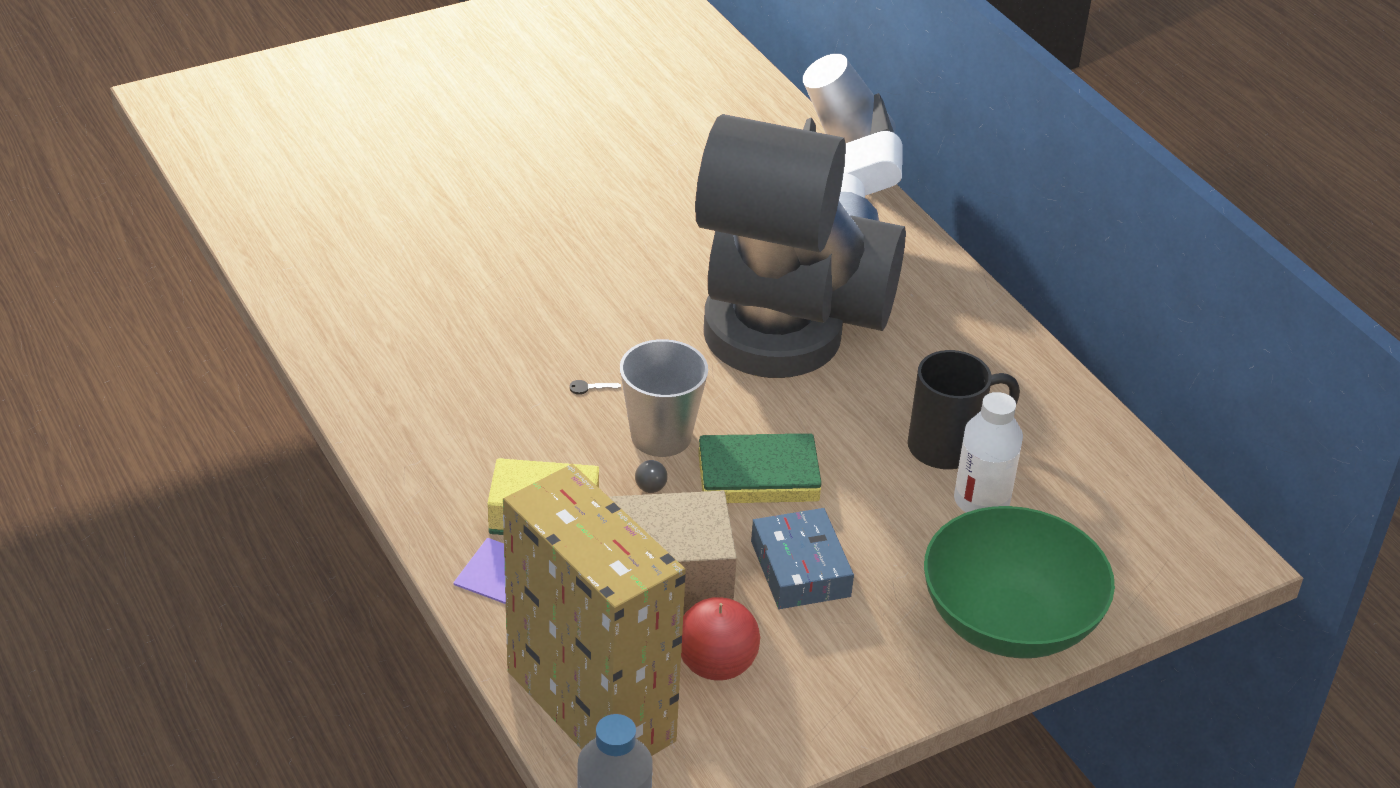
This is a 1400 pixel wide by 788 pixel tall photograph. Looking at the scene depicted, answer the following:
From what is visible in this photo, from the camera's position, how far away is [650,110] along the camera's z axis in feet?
8.02

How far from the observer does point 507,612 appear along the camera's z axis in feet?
5.72

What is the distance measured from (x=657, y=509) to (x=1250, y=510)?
24.27 inches

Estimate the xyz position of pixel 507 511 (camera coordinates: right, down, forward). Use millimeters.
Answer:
(-152, 92, 1663)

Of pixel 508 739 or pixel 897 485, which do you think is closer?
pixel 508 739

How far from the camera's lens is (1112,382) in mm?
2210

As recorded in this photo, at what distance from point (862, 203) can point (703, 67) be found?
1.481 feet

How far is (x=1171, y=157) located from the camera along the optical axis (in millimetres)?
2035

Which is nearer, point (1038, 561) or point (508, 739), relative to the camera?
point (508, 739)

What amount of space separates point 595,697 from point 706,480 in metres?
0.33

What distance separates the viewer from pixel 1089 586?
1859mm

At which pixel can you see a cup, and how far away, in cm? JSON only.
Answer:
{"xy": [662, 394], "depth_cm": 203.1}

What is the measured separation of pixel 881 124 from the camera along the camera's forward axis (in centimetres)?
223.2

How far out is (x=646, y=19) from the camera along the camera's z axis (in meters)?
2.60

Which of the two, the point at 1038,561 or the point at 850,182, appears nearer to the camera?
the point at 1038,561

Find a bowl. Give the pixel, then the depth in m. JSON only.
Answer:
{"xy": [1018, 581], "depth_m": 1.894}

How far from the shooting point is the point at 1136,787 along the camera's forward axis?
7.902 ft

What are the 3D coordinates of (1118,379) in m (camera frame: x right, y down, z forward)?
(0.435, -0.015, 2.198)

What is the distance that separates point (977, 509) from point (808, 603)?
0.569 feet
